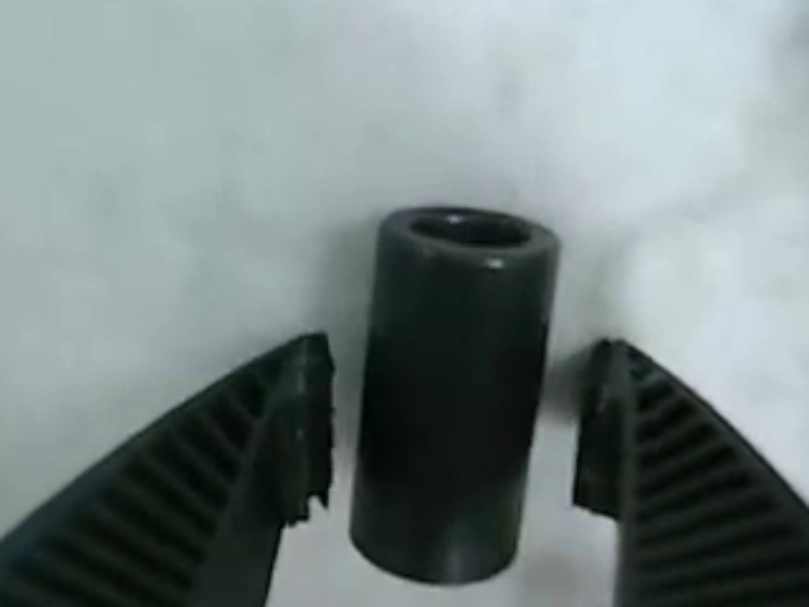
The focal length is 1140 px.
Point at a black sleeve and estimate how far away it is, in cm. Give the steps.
Pixel: (453, 446)
Edges: (427, 582), (472, 208)
Size in pixels = sqrt((472 - 427)^2 + (582 - 208)^2) = 377 px
Physical size ≈ 4.3 cm
Depth = focal length * physical size / size in pixels = 1140 * 4.3 / 377 = 13.0 cm
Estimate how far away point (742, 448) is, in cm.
10.7
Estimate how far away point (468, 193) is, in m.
0.126
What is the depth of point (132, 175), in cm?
13.1
